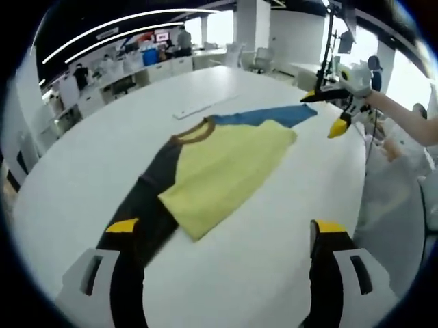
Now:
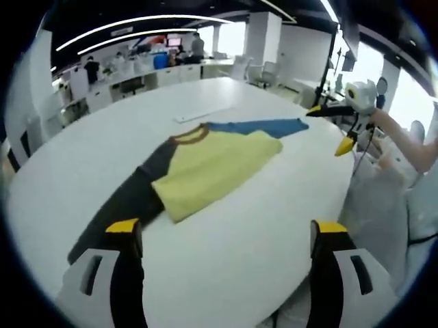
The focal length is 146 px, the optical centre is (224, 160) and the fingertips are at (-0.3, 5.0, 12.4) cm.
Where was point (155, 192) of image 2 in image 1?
[164, 206]
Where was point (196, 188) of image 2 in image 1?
[211, 195]
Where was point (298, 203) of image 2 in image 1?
[320, 201]
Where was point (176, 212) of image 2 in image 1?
[193, 228]
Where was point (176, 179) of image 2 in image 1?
[186, 186]
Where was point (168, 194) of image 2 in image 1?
[179, 206]
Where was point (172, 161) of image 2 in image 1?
[178, 165]
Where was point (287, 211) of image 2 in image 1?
[311, 211]
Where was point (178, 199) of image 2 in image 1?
[192, 211]
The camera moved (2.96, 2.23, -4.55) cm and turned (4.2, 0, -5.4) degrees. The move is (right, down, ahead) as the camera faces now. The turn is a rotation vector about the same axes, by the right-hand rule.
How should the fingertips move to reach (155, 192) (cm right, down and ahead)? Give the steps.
Match in image 1: (164, 206)
Lens distortion: small
Corrected for the turn = (164, 206) rotated by (-4.2, 0, 5.4) degrees = (158, 212)
Shift in y = 212 − 192 = 20 px
Pixels from centre = 212 − 160 = 52 px
Depth = (focal length × move down − pixels from centre × move ahead) ÷ shift = (146 × 2.23 − 52 × (-4.55)) ÷ 20 = (325.58 − (-236.6)) ÷ 20 = 562.18 ÷ 20 = 28.1 cm
Right of the camera ≈ -14.9 cm
Down from the camera ≈ 6.8 cm
From the fingertips = (right, down, depth) − fingertips = (-14.9, 6.8, 28.1) − (-0.3, 5.0, 12.4) = (-14.6, 1.8, 15.7) cm
Between the fingers? no
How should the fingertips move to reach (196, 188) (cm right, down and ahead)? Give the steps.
Match in image 1: (211, 195)
Lens distortion: small
Corrected for the turn = (211, 195) rotated by (-4.2, 0, 5.4) degrees = (207, 205)
Shift in y = 205 − 188 = 17 px
Pixels from centre = 205 − 160 = 45 px
Depth = (focal length × move down − pixels from centre × move ahead) ÷ shift = (146 × 2.23 − 45 × (-4.55)) ÷ 17 = (325.58 − (-204.75)) ÷ 17 = 530.33 ÷ 17 = 31.2 cm
Right of the camera ≈ -6.3 cm
Down from the camera ≈ 6.1 cm
From the fingertips = (right, down, depth) − fingertips = (-6.3, 6.1, 31.2) − (-0.3, 5.0, 12.4) = (-6.0, 1.1, 18.8) cm
Between the fingers? no
